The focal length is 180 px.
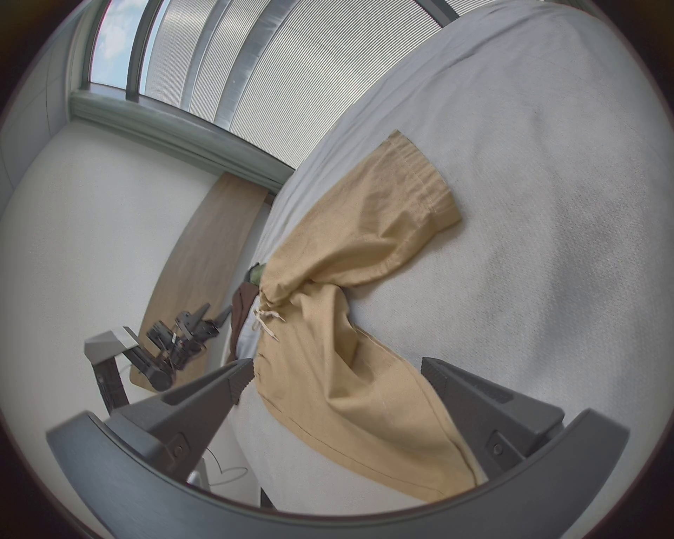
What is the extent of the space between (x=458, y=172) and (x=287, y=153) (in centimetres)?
134.4

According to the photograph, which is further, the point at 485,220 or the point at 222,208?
the point at 222,208

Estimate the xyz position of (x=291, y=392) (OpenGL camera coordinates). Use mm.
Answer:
(-67, -185, -241)

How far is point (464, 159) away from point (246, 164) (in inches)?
54.65

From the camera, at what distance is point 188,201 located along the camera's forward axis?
1015 millimetres

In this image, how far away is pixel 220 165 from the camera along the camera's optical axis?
3.596 feet

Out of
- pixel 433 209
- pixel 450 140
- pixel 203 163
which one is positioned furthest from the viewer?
pixel 203 163

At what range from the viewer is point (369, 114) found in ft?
1.43

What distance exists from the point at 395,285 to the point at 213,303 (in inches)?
41.04

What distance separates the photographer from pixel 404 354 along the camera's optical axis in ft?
0.44

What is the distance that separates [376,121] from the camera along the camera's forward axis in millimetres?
358

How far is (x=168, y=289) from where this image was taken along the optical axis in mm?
763

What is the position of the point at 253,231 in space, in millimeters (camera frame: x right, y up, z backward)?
(-590, 273, -1213)

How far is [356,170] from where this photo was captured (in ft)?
0.95

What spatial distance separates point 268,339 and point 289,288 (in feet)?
0.47

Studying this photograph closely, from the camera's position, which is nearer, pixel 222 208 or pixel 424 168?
pixel 424 168

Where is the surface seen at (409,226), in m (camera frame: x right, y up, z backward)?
(0.067, 0.040, -0.158)

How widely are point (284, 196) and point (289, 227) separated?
52.6 cm

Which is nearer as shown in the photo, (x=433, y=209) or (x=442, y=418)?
(x=442, y=418)

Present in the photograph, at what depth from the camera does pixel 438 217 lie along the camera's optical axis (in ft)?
0.44

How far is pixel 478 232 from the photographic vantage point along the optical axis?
0.376 ft

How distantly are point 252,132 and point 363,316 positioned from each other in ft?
4.72

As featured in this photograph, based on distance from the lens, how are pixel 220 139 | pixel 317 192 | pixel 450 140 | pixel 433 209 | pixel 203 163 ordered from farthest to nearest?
1. pixel 203 163
2. pixel 220 139
3. pixel 317 192
4. pixel 450 140
5. pixel 433 209
